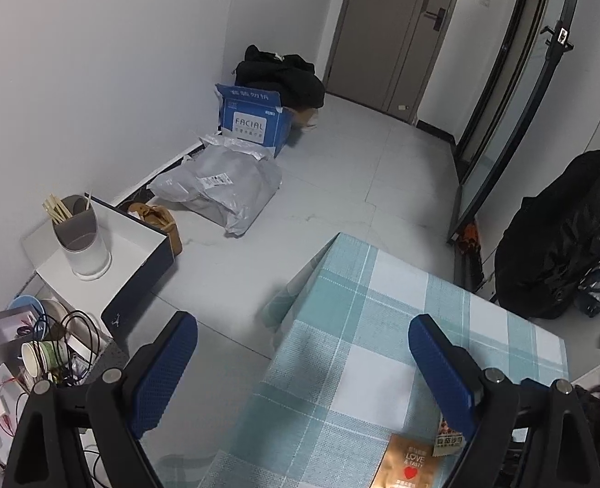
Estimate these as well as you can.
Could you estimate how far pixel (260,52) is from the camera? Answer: 105.7 cm
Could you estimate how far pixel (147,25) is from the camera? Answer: 53.0 cm
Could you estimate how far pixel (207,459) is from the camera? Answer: 45.1 cm
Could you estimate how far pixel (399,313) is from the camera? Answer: 29.6 cm
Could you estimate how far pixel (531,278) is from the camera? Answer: 44.3 cm
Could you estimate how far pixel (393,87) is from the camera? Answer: 200.9 cm
